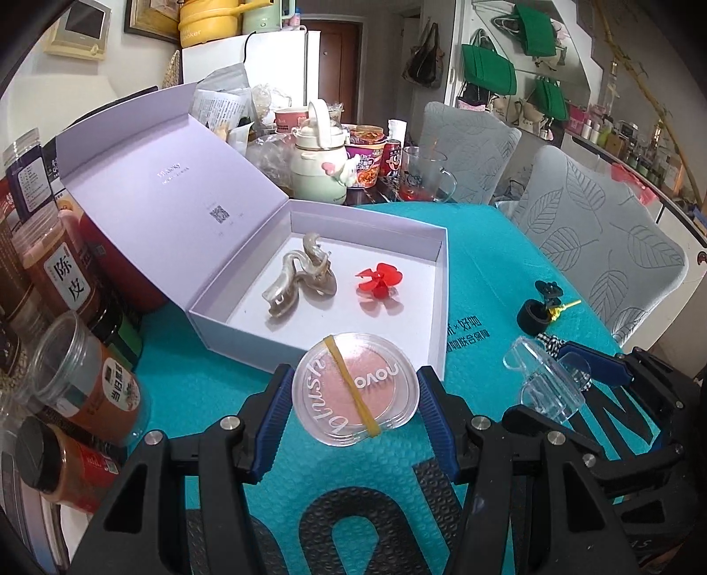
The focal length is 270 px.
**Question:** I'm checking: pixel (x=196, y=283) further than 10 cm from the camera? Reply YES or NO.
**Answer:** YES

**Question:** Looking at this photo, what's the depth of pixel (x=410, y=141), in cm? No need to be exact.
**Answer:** Roughly 222 cm.

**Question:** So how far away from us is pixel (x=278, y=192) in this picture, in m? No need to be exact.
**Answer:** 0.34 m or so.

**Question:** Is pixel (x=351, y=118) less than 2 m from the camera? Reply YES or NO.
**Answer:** NO

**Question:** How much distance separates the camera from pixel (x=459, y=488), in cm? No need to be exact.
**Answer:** 17 cm or so.

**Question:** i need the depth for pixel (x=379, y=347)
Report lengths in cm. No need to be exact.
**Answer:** Maybe 12 cm.

